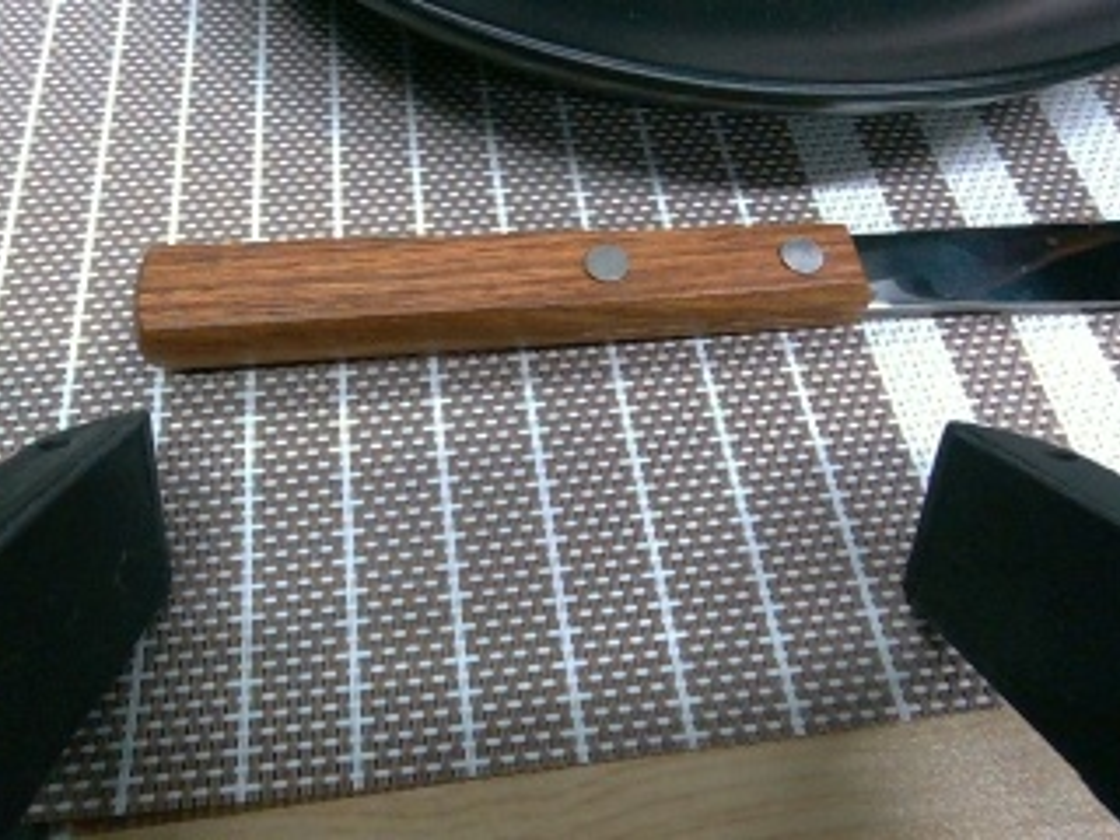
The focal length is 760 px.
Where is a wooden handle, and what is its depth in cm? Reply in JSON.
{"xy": [337, 299], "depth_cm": 9.8}
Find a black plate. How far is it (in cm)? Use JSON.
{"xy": [757, 54], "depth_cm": 10.7}
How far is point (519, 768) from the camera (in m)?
0.09
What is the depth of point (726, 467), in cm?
10.1
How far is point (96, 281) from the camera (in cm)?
11.3
